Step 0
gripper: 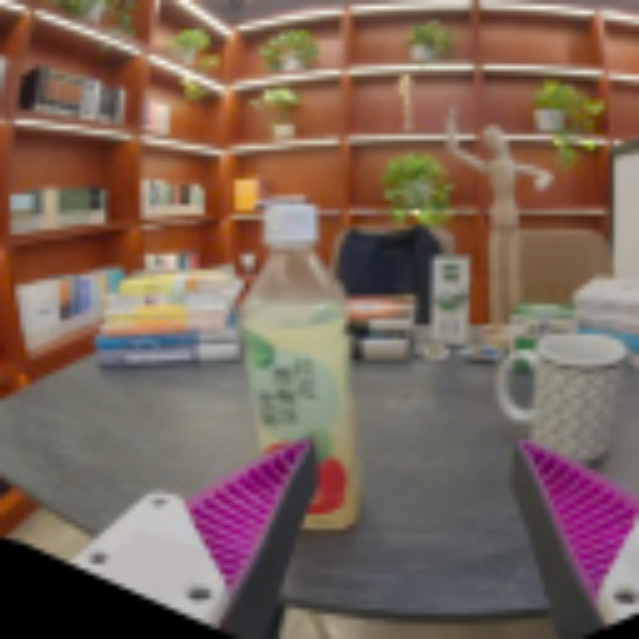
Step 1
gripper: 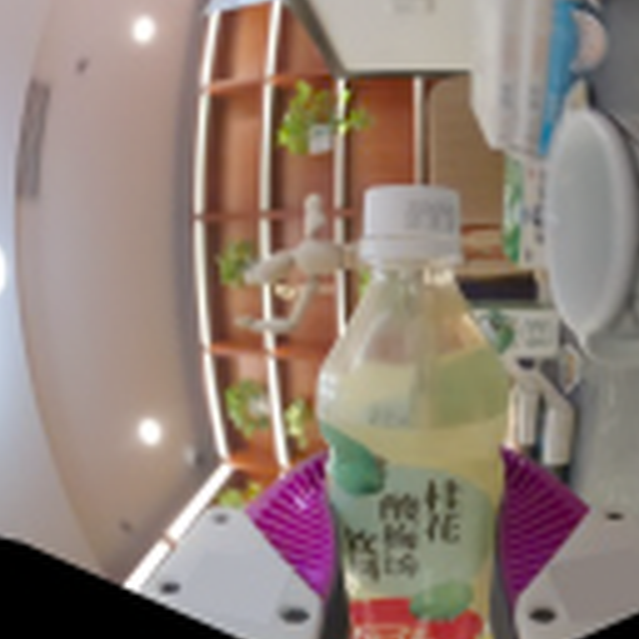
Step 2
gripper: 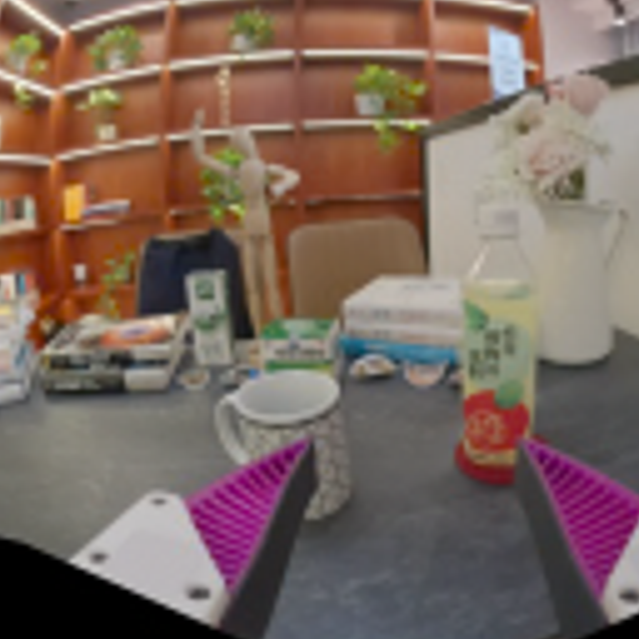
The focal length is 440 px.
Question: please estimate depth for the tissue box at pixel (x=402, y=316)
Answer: It's 2 ft away.

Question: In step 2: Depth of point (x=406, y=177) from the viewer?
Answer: It's about 8 ft away.

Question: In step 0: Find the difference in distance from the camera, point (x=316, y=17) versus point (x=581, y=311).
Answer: Around 6 ft deeper.

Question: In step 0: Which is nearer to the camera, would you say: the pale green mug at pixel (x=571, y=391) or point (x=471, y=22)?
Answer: The closer one is the pale green mug at pixel (x=571, y=391).

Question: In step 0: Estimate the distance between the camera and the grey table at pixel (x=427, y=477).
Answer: The depth is 1 ft.

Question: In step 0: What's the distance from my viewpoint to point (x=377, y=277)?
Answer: Depth: 4 ft.

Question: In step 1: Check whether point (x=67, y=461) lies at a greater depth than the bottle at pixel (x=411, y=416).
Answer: Yes.

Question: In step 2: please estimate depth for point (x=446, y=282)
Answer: Point (x=446, y=282) sits about 2 ft away.

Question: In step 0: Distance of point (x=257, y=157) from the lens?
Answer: Approximately 9 ft.

